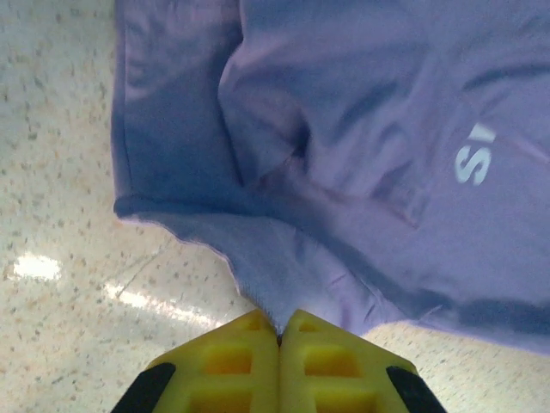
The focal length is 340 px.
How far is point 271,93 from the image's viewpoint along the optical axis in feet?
0.606

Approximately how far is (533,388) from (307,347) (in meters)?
0.404

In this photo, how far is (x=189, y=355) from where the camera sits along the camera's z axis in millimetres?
67

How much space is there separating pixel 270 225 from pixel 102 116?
11.1cm

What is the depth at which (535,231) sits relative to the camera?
0.935 ft

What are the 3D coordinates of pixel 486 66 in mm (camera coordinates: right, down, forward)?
(142, -94, 222)

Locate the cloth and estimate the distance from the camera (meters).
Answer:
[361, 155], 0.208 meters

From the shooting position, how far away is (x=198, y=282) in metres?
0.208

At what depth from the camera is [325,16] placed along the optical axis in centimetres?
18.1

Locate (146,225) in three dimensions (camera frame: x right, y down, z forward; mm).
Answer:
(-73, 11, 191)

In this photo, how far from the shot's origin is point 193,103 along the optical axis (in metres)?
0.182

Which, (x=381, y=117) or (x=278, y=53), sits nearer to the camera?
(x=278, y=53)

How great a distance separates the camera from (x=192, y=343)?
71mm

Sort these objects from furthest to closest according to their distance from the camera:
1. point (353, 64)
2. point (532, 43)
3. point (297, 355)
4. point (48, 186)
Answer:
1. point (532, 43)
2. point (353, 64)
3. point (48, 186)
4. point (297, 355)

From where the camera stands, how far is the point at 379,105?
0.662 ft

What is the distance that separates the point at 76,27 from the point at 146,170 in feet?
0.247

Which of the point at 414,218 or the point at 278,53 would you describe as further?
the point at 414,218
